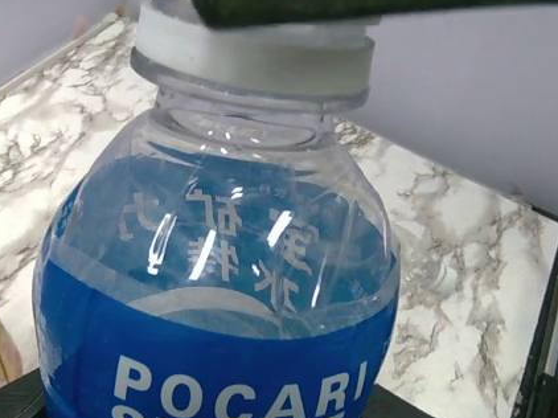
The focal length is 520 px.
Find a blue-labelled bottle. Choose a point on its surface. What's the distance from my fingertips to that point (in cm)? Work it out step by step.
Where the fingertips would meet: pixel (201, 340), depth ≈ 14.9 cm
Blue-labelled bottle: pixel (216, 285), depth ≈ 6.4 cm
Ahead = object depth - fingertip depth = 6.4 - 14.9 = -8.5 cm
Right of the fingertips ≈ 0.6 cm
Down from the fingertips ≈ -1.8 cm
Straight-line distance = √(ahead² + right² + down²) = √((-8.5)² + 0.6² + (-1.8)²) = 8.7 cm
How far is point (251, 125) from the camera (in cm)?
7.2
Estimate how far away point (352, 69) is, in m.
0.069
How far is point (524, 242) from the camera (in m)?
0.640
